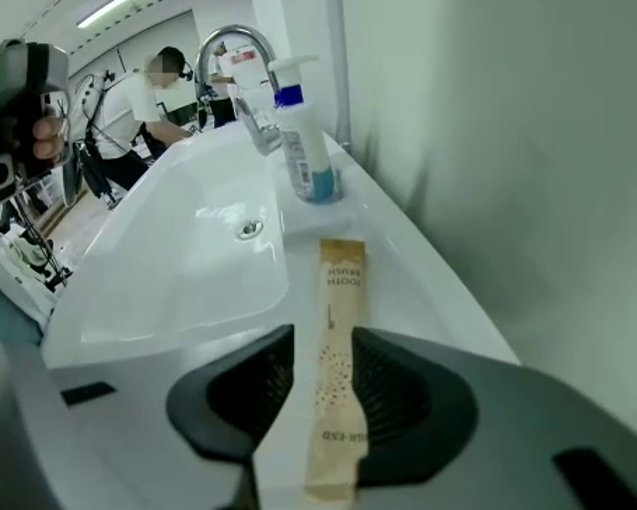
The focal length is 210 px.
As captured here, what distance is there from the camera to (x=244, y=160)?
63.4cm

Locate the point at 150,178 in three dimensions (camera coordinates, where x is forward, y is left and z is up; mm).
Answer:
(489, 481, 200)

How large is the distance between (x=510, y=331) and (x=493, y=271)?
0.318ft

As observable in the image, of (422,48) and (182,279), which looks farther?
(182,279)

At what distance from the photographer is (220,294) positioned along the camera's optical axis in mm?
385

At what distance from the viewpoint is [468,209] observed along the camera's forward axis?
10.53 inches

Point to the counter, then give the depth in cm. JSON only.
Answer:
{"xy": [410, 248], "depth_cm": 17.8}

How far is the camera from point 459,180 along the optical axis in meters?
0.263

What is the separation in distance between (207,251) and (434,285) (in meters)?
0.471

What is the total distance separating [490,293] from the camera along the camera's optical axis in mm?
268

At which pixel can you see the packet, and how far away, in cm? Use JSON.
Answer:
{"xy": [333, 292], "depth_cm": 18.2}

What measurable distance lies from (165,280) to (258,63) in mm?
1490

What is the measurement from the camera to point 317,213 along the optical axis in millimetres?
256

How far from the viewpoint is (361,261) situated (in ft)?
0.621

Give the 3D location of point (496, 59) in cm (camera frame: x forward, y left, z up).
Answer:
(12.2, -19.0, 20.2)

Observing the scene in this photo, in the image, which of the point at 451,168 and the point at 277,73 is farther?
the point at 451,168

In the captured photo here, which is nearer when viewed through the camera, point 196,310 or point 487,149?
point 487,149

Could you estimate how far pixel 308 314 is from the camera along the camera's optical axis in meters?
0.185

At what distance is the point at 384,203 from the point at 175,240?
0.505 meters
